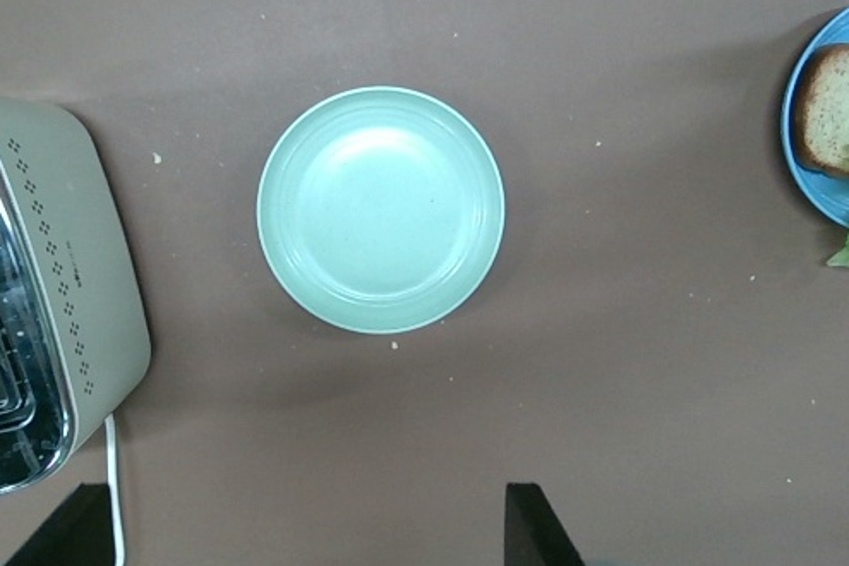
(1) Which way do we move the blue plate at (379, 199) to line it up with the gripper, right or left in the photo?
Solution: left
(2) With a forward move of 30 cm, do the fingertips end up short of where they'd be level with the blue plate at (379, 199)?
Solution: Yes
